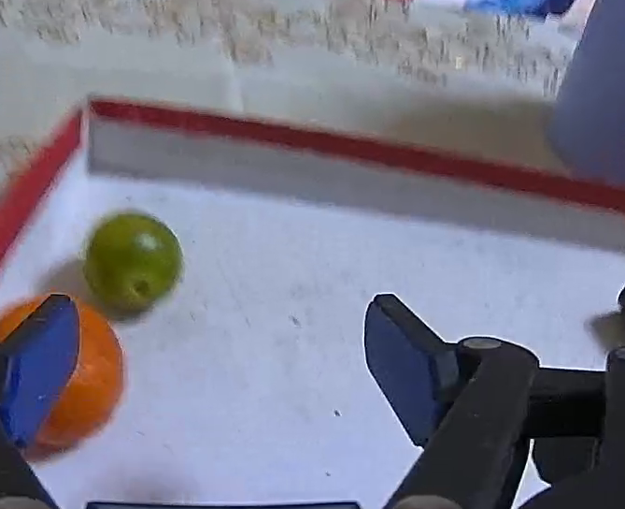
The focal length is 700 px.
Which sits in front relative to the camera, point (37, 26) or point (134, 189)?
Point (134, 189).
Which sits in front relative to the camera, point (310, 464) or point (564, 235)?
Point (310, 464).
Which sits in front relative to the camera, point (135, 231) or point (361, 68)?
Point (135, 231).
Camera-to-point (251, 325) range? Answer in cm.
About 25.0 centimeters.
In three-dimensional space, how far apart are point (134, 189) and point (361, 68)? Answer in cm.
About 20.9 centimeters.
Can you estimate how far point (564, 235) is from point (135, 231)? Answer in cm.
About 20.6 centimeters.
